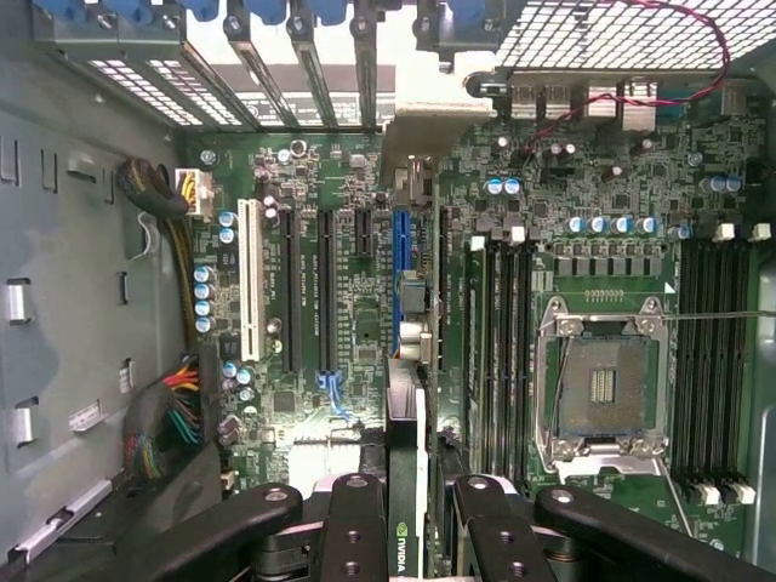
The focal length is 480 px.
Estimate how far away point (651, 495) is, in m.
0.279
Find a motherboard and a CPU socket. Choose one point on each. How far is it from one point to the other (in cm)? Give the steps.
Motherboard: at (566, 249), depth: about 26.7 cm
CPU socket: at (602, 363), depth: about 27.1 cm
Offset in the image plane: about 6.8 cm
Depth offset = 27.1 - 26.7 = 0.4 cm
Total distance = sqrt(offset in the image plane^2 + depth offset^2) = sqrt(6.8^2 + 0.4^2) = 6.8 cm
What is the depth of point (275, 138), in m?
0.262
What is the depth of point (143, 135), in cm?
22.3
